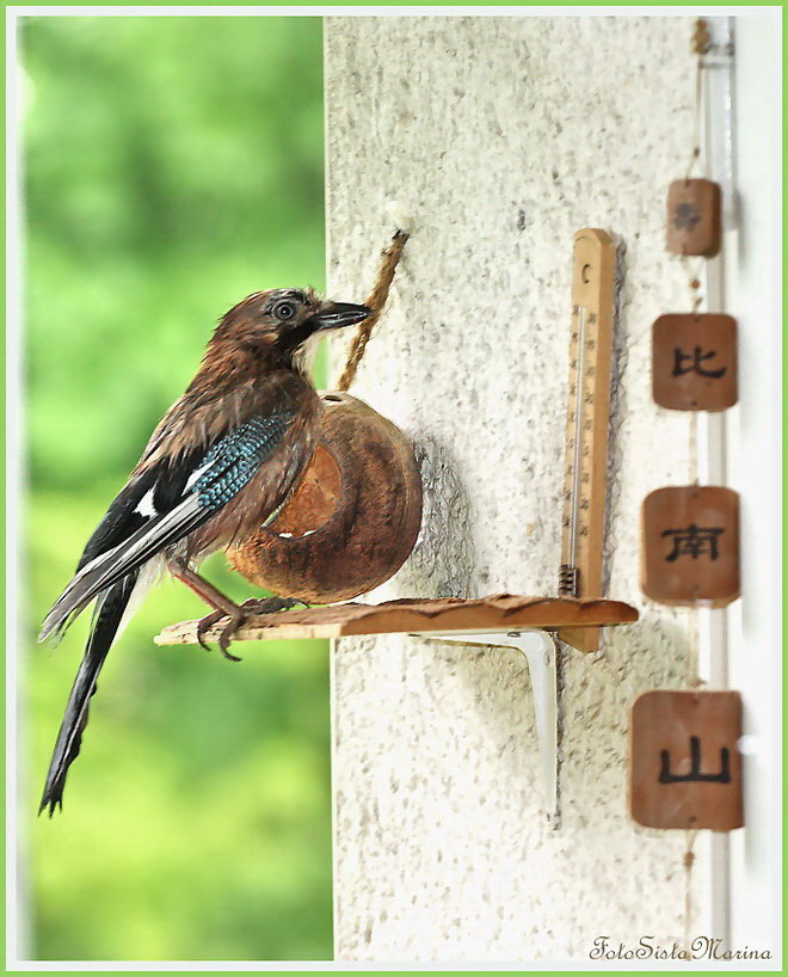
In this image, the depth of the wooden shelf board is roughly 101.2 centimetres.
The estimated depth of the jay bird from the camera is 112.7 centimetres.
Measured in 3D, the distance from the jay bird at (201, 486) to the point at (382, 252) is 30.2 centimetres.
Taking the wooden thermometer at (588, 422) as the reference, the point at (382, 252) is farther away by 23.1 centimetres.
The depth at the point at (367, 127) is 137.6 centimetres.
Seen from the camera, the point at (768, 674) lies at a depth of 100.3 centimetres.
The z-distance from the camera to the point at (376, 373) is 138.4 centimetres.
